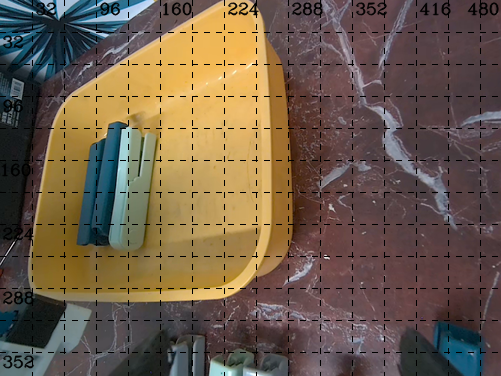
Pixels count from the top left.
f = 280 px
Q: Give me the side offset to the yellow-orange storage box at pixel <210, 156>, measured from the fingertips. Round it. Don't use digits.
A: left: nine centimetres
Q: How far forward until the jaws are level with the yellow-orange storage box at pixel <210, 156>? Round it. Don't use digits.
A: twenty-four centimetres
